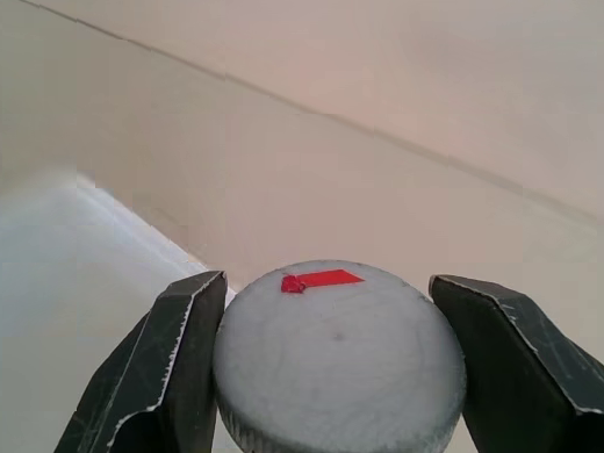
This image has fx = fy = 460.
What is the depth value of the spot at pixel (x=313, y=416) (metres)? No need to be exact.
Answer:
Roughly 0.07m from the viewpoint.
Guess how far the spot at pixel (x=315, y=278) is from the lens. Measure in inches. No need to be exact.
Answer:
Somewhere near 4in.
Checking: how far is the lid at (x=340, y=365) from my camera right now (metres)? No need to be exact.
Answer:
Maybe 0.08m.
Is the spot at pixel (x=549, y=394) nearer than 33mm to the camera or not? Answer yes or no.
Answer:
no
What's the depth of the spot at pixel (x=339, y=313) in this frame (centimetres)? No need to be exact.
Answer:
Estimated at 9cm.
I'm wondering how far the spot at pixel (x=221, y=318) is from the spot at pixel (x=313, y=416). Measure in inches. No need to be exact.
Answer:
roughly 1in
